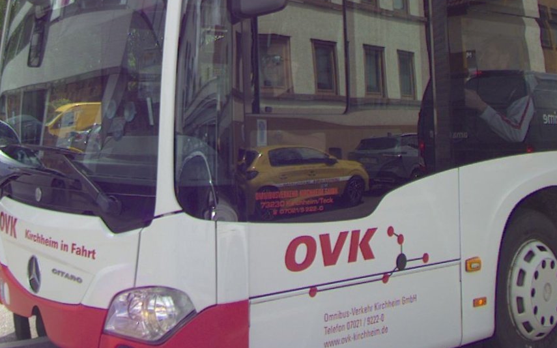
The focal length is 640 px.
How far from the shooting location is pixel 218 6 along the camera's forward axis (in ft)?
10.8

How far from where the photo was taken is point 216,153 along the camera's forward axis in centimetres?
300

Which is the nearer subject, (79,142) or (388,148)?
(388,148)

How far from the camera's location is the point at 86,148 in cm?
429

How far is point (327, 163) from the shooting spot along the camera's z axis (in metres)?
3.50

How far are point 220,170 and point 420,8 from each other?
1.80 meters

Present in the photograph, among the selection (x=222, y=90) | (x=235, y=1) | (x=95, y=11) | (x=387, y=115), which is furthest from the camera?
(x=95, y=11)

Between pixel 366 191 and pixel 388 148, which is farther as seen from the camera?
pixel 388 148

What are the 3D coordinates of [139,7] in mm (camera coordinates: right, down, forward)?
(-805, -940, 3646)

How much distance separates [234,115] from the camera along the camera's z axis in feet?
9.92

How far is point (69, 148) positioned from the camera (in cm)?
439

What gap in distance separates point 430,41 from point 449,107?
39cm

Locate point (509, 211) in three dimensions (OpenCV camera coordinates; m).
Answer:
(1.30, 0.19, 4.12)

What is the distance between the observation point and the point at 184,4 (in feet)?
11.9

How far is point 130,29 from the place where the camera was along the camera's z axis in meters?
4.03

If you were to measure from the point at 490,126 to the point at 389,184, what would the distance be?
3.36 feet

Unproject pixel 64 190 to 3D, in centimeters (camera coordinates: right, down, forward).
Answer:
(-152, 13, 444)

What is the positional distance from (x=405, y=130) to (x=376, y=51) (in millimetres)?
468

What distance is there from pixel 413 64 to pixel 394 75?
361mm

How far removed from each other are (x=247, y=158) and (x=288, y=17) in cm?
63

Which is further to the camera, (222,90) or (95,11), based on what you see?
(95,11)

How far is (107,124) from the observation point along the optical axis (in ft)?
14.9

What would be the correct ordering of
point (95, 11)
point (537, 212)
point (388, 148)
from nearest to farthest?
1. point (388, 148)
2. point (537, 212)
3. point (95, 11)
